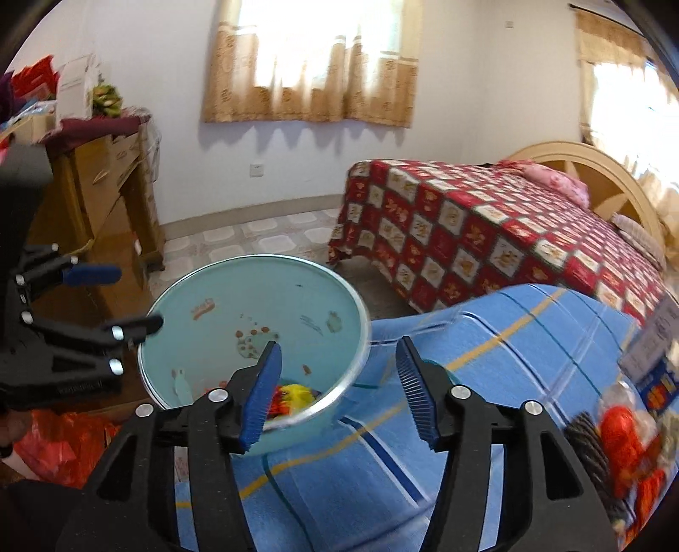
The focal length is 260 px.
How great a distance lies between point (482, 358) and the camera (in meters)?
0.191

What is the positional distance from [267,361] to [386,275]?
3.076 ft

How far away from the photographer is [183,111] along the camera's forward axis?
105.4 cm

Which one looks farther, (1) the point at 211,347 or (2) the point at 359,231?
(2) the point at 359,231

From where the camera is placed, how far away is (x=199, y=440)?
5.3cm

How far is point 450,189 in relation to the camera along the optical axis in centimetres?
69.7

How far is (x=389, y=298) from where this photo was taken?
1169 millimetres

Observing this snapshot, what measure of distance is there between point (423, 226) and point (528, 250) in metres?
0.352

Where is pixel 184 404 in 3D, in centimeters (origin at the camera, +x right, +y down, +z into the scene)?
(-16.3, 13.6, 22.6)

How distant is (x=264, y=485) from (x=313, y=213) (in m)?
1.845

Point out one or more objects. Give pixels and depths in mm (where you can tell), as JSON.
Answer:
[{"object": "blue striped cloth", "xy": [488, 339], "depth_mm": 209}, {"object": "curtained window", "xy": [314, 63]}]

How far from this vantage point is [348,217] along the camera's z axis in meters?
1.096

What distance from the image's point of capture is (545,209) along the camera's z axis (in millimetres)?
806

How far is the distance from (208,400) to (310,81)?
169.4 cm

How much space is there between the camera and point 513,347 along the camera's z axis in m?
0.202

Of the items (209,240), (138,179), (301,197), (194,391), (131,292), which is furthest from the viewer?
(301,197)

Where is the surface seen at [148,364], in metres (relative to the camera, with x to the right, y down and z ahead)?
(-0.162, 0.074, 0.176)

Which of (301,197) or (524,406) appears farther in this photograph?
(301,197)
